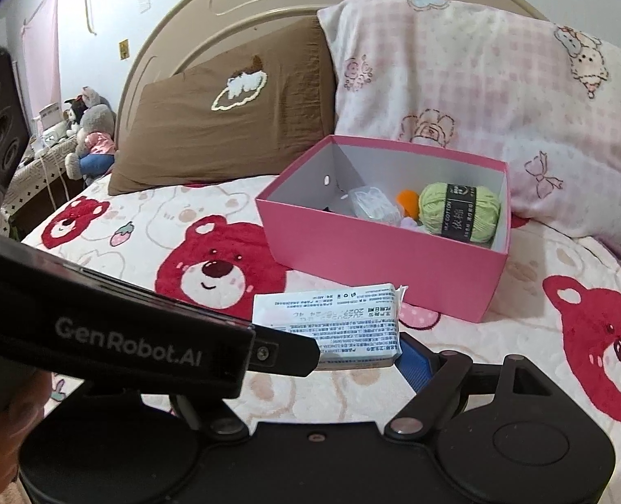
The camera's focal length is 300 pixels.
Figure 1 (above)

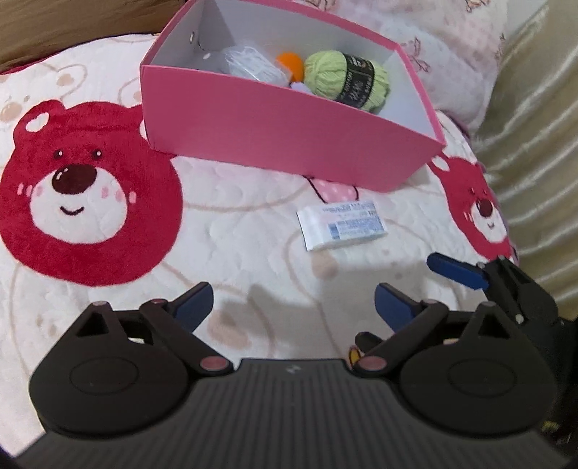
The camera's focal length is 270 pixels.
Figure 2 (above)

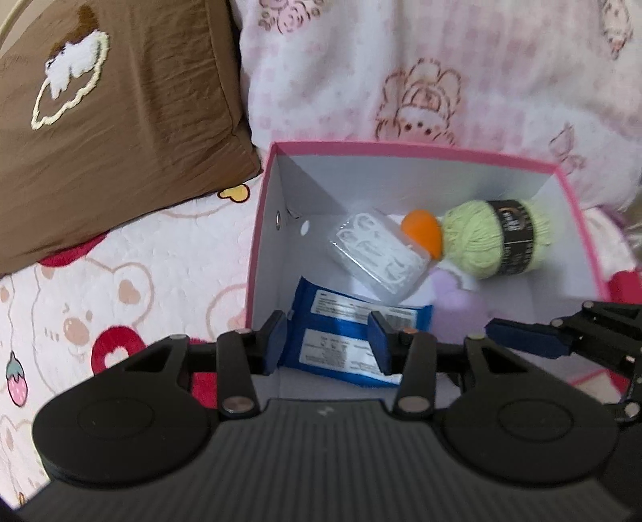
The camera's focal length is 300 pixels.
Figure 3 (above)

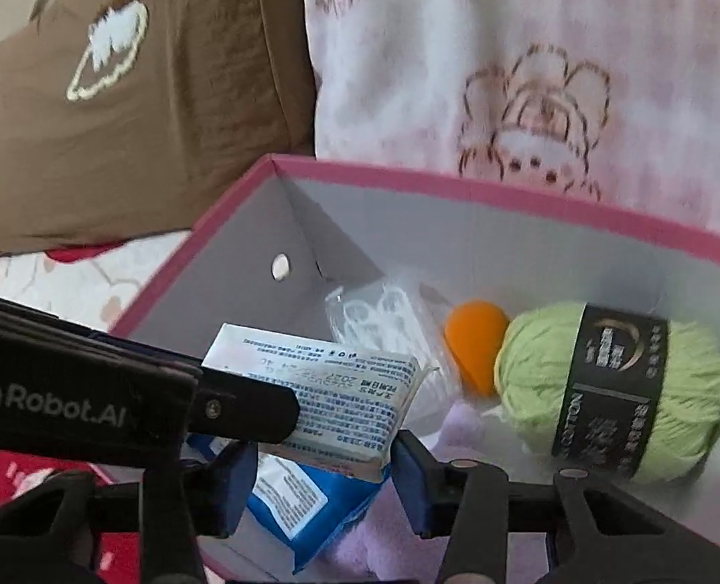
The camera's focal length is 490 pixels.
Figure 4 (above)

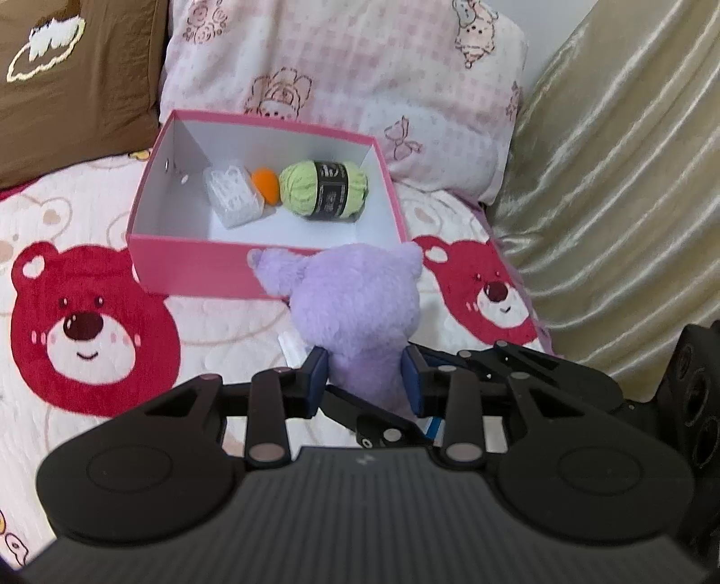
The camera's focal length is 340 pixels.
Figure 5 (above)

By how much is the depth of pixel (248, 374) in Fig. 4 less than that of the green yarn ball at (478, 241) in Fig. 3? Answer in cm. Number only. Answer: 8.9
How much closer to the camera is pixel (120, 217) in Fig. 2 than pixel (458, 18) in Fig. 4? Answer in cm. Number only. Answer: 6.7
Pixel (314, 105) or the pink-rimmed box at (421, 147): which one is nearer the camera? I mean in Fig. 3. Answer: pink-rimmed box at (421, 147)
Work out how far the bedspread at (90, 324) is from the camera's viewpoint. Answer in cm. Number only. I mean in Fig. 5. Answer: 27.3
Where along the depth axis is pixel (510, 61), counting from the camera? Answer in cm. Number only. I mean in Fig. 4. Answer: 27.2
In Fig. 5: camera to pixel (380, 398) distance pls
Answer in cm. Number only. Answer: 15.0
